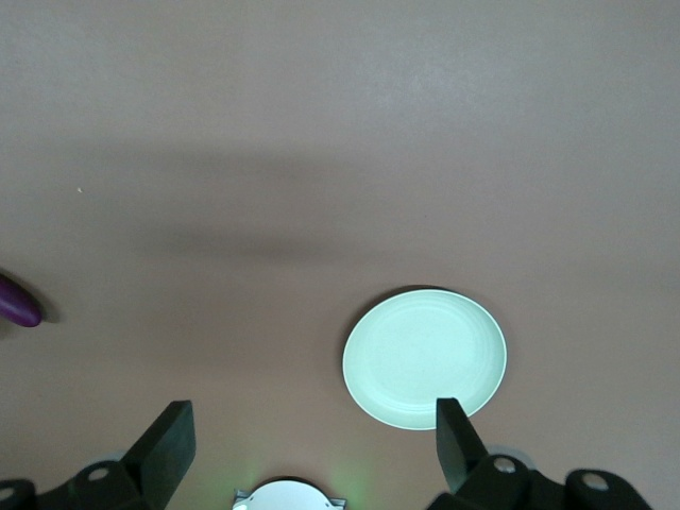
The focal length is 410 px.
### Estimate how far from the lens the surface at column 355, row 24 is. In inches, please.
17.8 inches

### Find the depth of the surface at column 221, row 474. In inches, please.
26.5 inches

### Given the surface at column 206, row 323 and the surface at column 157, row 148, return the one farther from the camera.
the surface at column 206, row 323

